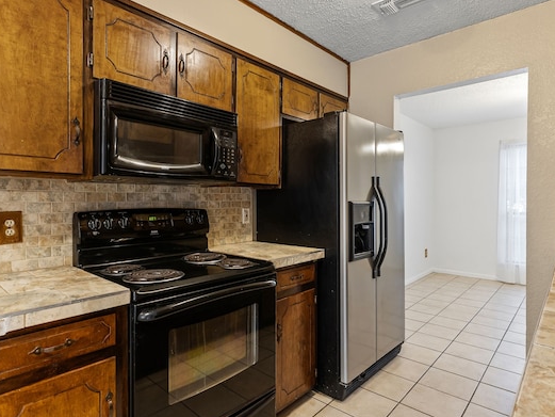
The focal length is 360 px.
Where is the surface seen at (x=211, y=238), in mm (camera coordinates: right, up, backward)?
(-443, -199, -2359)

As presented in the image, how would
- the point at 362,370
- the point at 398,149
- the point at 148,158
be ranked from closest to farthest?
the point at 148,158 → the point at 362,370 → the point at 398,149

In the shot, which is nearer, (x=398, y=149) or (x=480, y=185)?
(x=398, y=149)

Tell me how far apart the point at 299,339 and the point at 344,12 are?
2127mm

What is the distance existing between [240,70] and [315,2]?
659 mm

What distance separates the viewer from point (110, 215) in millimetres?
1758

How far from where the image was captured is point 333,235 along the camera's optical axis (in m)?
2.25

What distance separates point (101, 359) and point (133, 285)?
0.28 meters

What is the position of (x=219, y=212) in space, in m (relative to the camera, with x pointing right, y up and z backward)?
(-0.40, -0.03, -2.42)

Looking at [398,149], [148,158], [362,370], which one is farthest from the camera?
[398,149]

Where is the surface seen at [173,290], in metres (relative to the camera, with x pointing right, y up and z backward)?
(-0.41, -0.32, -1.37)

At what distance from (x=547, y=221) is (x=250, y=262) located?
1.97 metres

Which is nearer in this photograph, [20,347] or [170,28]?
[20,347]

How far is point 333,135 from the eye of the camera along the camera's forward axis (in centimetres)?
224

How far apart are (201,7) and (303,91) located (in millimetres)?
992

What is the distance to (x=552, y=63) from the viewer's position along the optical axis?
2383 millimetres

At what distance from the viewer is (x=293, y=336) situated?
2110mm

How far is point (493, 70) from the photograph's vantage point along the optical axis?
2.58 metres

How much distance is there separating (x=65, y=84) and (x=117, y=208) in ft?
2.18

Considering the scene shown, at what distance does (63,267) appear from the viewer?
1.64 metres

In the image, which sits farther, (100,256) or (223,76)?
(223,76)

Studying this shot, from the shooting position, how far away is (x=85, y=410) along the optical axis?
46.2 inches

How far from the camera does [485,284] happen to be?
542 cm
